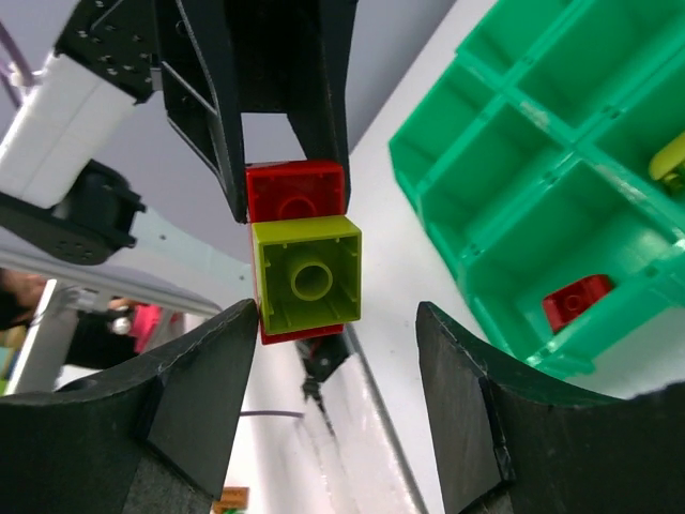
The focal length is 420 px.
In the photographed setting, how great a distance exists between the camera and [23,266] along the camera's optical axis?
0.70 m

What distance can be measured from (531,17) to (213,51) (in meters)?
0.49

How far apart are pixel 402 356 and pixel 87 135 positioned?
403mm

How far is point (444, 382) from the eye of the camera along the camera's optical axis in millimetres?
97

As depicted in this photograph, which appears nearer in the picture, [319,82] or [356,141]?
[319,82]

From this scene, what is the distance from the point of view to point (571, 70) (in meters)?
0.41

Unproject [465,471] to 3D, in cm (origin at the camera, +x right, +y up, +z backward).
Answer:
(2.2, -4.2, -8.0)

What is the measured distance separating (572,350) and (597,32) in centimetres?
30.1

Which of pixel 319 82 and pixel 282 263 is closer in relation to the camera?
pixel 282 263

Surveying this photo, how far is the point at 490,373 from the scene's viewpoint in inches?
3.20

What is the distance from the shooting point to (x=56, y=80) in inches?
10.96

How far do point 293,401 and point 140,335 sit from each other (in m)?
1.04

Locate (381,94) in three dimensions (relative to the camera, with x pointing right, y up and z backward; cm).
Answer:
(5.9, 30.6, -80.1)

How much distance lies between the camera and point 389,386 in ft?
1.73

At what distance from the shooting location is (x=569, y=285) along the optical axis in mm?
362

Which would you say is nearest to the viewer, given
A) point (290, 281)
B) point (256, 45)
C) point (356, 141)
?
point (290, 281)

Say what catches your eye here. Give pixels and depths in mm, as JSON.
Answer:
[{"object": "yellow-green lego", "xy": [310, 275], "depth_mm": 135}]

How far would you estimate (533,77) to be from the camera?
0.41 meters
